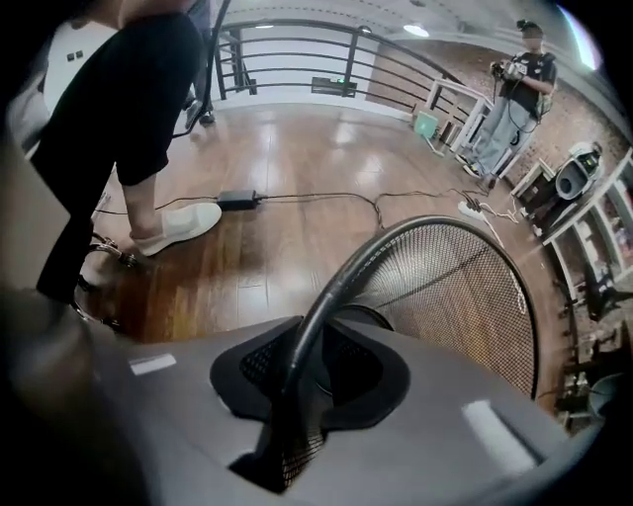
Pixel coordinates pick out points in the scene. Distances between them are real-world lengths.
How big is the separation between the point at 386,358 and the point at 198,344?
8.8cm

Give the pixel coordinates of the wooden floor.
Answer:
(297, 179)

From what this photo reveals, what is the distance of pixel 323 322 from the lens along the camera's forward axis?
0.096 meters

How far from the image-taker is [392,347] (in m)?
0.062

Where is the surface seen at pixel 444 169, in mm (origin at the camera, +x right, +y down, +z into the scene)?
(834, -520, 731)

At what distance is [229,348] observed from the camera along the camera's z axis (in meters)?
0.058

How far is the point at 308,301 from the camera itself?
0.266 meters

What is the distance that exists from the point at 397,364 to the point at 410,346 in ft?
0.051

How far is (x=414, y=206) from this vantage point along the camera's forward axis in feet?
1.528

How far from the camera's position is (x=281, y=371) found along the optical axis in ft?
0.266

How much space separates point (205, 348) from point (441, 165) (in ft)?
4.227

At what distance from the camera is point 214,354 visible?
51 millimetres

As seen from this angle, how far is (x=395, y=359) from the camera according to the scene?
0.175ft

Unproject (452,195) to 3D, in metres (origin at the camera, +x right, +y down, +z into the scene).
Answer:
(0.680, -0.269, 0.573)

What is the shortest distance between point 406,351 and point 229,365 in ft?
0.260
